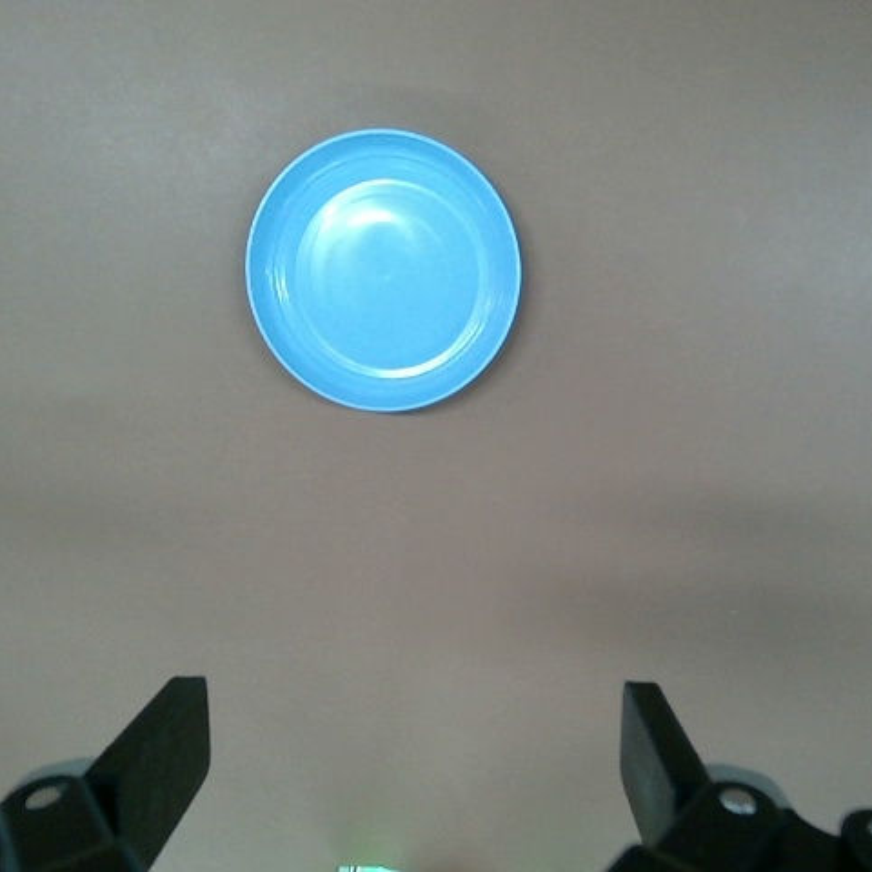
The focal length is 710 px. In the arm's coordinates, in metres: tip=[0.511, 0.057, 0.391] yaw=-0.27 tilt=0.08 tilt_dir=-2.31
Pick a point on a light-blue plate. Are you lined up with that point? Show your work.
Light-blue plate: at (386, 271)
Spot straight below the gripper: (466, 423)
Error right in the picture ≈ -0.058 m
Error up in the picture ≈ 0.116 m
Picture right, in the arm's axes = (cos(yaw), sin(yaw)) = (cos(-0.27), sin(-0.27)) = (0.964, -0.267)
Picture up, in the arm's axes = (-sin(yaw), cos(yaw)) = (0.267, 0.964)
Move = error right × picture right + error up × picture up = -0.058 × (0.964, -0.267) + 0.116 × (0.267, 0.964) = (-0.025, 0.127) m
Goal = tip + move = (0.511, 0.057) + (-0.025, 0.127) = (0.486, 0.184) m
Distance to move = √((-0.025)² + 0.127²) = 0.129 m
Lined up (within 0.02 m)? 0.129 ≥ 0.02, so no
